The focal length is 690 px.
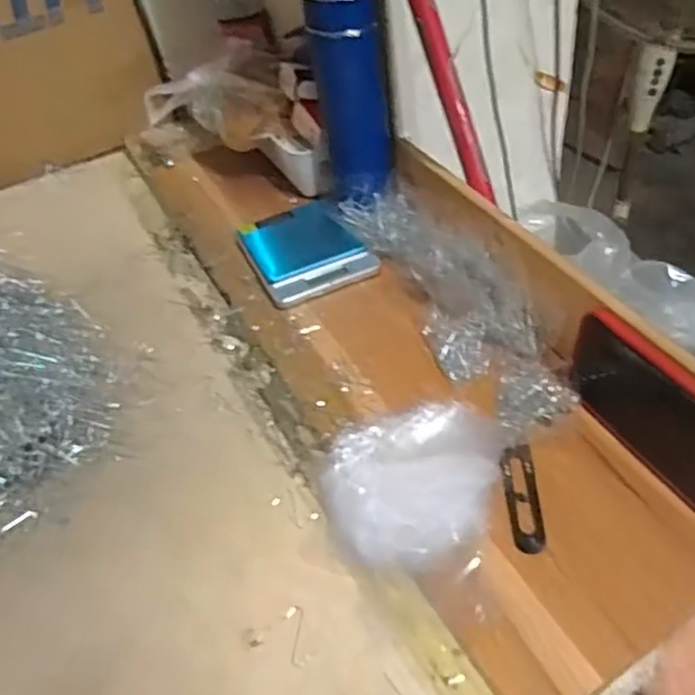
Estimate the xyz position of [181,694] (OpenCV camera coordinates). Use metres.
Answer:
(-0.090, 0.195, 0.410)

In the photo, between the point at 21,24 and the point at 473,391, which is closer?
the point at 473,391

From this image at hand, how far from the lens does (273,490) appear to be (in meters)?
0.498

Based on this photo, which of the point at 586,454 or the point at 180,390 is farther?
the point at 180,390

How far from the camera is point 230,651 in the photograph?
0.422m

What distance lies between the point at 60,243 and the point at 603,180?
3.014ft

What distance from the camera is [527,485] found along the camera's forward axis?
46.1 cm

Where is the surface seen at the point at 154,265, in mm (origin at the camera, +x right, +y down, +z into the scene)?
(-182, -80, 706)

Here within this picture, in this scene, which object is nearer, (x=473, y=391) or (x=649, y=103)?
(x=473, y=391)

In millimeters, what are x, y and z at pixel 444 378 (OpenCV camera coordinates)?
(79, 25, 539)

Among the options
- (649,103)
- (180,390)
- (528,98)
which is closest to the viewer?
(180,390)

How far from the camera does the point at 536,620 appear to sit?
1.313ft

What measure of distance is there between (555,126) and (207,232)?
400mm

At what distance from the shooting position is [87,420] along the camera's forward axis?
53.0 centimetres

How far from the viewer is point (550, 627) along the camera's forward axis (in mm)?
397

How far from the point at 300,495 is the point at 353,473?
4.1 cm

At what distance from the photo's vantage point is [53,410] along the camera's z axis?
0.504 m

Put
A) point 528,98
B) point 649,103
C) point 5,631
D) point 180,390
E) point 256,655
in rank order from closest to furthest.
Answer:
point 256,655
point 5,631
point 180,390
point 528,98
point 649,103

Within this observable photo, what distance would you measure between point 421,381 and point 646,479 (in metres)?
0.183

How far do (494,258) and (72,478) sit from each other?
0.358 metres

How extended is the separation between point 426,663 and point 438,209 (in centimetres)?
39.0

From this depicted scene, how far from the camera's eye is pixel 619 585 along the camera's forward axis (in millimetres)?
408

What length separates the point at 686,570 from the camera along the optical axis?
0.406 metres
